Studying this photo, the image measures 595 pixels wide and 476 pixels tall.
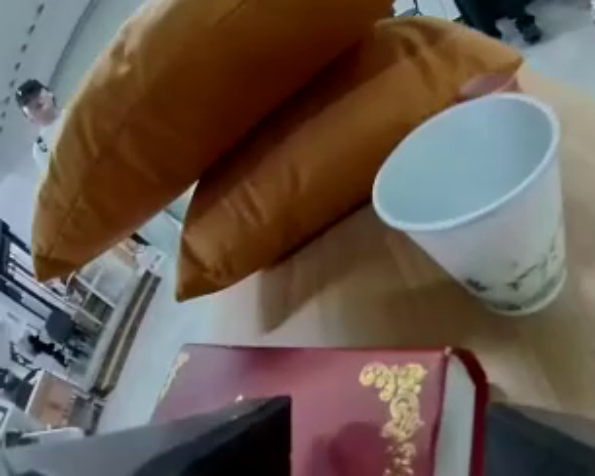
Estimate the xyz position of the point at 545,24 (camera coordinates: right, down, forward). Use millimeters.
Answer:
(1303, -1318, 1123)

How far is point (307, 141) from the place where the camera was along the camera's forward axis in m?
0.239

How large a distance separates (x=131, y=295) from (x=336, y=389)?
424.3 cm

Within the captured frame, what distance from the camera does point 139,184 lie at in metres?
0.217

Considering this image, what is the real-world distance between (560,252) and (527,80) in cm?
22.5

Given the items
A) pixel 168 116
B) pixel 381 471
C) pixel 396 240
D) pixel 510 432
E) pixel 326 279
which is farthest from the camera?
pixel 326 279

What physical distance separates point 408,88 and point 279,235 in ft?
0.557

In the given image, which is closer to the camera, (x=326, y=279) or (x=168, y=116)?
(x=168, y=116)

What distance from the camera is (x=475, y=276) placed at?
10.0 centimetres

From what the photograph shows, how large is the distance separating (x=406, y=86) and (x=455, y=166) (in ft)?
0.363

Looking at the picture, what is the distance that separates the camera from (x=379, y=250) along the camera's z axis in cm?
22.9

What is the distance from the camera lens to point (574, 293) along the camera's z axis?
0.096m

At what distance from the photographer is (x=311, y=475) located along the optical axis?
0.328 feet

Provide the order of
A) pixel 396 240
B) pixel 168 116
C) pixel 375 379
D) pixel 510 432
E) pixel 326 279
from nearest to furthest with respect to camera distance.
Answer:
pixel 510 432 → pixel 375 379 → pixel 168 116 → pixel 396 240 → pixel 326 279

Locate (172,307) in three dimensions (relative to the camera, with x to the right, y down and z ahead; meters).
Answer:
(-1.077, 0.563, 2.527)

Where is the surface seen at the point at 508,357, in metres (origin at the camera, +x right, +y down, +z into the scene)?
(0.095, 0.056, 0.106)

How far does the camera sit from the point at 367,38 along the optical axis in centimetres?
22.3

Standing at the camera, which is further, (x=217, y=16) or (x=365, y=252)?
(x=365, y=252)

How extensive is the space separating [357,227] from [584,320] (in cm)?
20.2

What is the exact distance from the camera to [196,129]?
0.198m

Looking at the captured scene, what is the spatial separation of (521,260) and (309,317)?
188mm

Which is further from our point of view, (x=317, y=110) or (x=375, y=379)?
(x=317, y=110)

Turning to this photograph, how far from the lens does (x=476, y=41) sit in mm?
175
